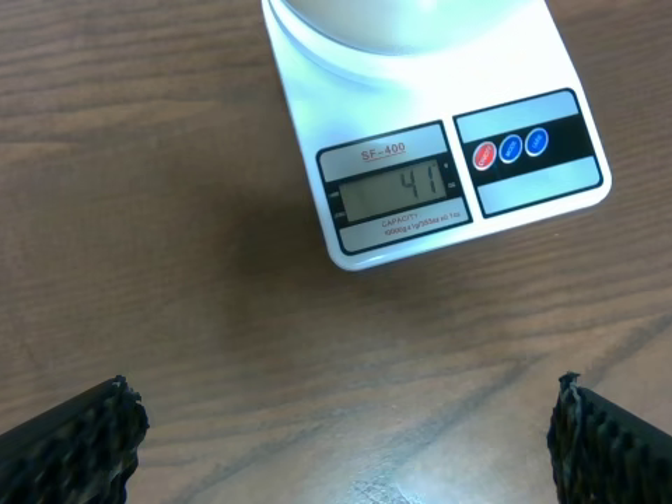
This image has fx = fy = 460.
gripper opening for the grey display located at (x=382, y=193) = 2 centimeters
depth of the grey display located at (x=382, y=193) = 23 centimeters
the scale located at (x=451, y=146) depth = 23 centimeters
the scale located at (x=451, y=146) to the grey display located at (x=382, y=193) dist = 4 centimeters
